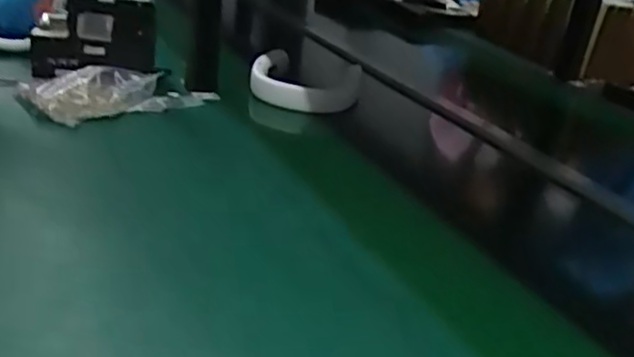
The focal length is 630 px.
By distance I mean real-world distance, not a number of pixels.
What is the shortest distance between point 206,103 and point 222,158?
192 mm

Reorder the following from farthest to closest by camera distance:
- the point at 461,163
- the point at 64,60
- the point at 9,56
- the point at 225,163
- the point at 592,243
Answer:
the point at 461,163 > the point at 592,243 > the point at 9,56 > the point at 64,60 > the point at 225,163

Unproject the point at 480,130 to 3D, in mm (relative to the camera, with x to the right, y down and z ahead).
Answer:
(287, -84, 1100)

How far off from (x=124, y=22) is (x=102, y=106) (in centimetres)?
15.3

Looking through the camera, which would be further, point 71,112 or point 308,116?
point 308,116

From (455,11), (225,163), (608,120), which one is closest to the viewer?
(225,163)

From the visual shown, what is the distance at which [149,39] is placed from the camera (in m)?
0.949

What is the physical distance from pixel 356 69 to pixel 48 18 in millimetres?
604

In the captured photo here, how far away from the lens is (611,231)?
1713 mm

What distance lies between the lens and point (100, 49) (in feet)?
3.082

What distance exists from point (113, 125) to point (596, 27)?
122.6cm

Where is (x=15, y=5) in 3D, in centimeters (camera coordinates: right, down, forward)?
(-45.3, -26.0, 94.5)

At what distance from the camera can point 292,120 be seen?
3.426 feet

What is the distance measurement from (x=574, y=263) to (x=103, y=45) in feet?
4.745

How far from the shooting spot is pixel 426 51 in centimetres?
191.6

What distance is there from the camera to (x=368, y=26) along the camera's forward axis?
182.7 centimetres

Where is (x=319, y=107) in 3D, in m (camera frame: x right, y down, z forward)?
(0.004, -0.128, 1.125)

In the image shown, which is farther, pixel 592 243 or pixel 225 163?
pixel 592 243

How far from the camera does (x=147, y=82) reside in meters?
0.925

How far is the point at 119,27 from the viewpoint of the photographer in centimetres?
94.5

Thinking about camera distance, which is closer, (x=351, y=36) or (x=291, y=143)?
(x=291, y=143)

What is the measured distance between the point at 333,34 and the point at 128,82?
1.113 metres

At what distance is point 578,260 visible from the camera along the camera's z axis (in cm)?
180.9
